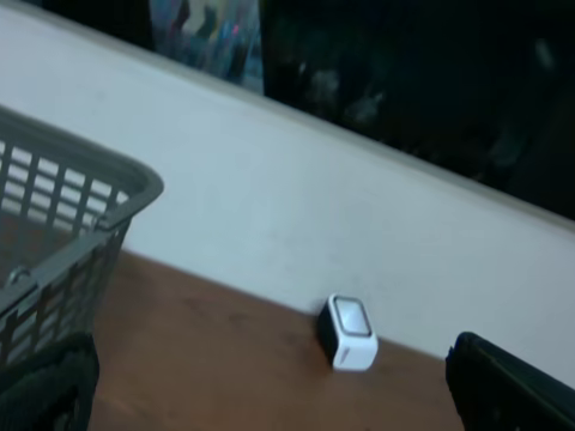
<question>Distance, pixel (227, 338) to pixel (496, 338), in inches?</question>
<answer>24.1 in</answer>
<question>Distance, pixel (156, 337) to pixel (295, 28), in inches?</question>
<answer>22.2 in</answer>
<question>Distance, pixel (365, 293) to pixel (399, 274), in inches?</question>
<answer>3.1 in</answer>
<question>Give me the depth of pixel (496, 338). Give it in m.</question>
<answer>0.883 m</answer>
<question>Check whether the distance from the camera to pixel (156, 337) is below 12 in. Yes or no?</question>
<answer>no</answer>
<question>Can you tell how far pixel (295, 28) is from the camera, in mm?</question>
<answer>666 mm</answer>
